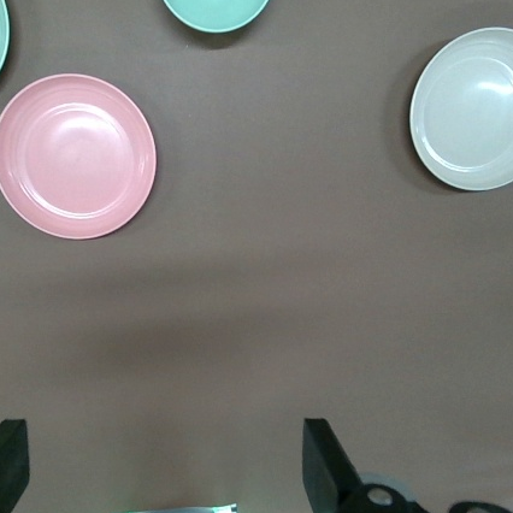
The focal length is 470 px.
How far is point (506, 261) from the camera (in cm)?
64.3
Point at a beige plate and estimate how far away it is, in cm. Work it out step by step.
Location: (485, 107)
Endpoints: (486, 28), (486, 189)
Size in the image = 189 − 28 = 161 px
True size ≈ 19.6 cm
Depth = focal length × true size ÷ size in the image = 470 × 19.6 ÷ 161 = 57.2 cm
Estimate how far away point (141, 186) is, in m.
0.584
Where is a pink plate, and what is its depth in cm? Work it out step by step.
Location: (74, 155)
Endpoints: (14, 96), (134, 216)
Size in the image = √((134 − 14)² + (216 − 96)²) = 170 px
True size ≈ 20.1 cm
Depth = focal length × true size ÷ size in the image = 470 × 20.1 ÷ 170 = 55.6 cm
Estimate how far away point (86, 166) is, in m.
0.591
